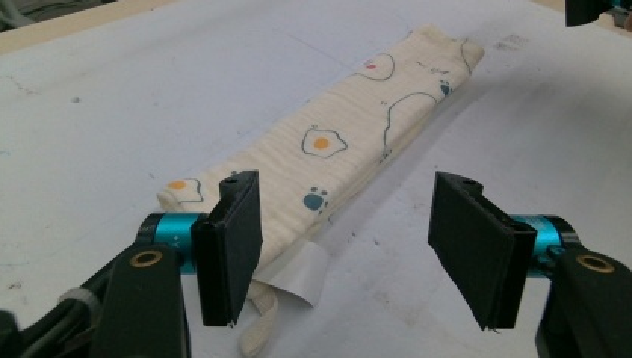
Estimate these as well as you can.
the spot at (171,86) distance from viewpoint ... 265 mm
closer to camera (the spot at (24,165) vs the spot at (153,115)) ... the spot at (24,165)
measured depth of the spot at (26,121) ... 228 mm
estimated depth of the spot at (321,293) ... 173 mm
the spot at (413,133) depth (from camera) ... 244 mm
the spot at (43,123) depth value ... 228 mm
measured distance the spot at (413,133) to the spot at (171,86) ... 195 mm
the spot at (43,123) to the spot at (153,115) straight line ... 73 mm
